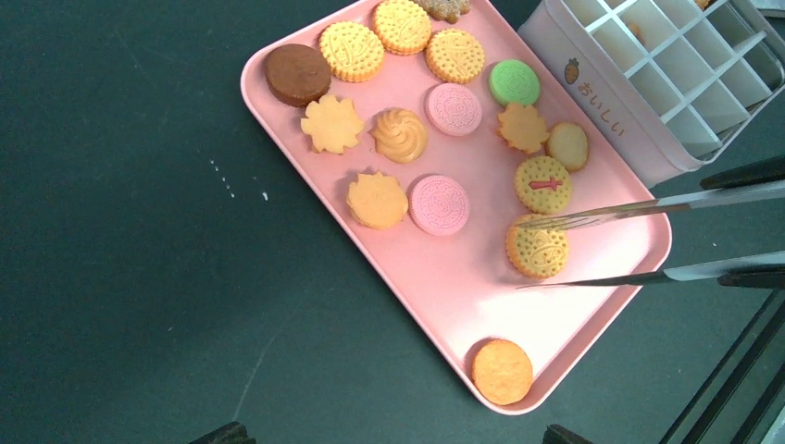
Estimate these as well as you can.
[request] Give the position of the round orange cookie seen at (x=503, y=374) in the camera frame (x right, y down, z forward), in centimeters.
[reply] (7.1, 9.8, 26.5)
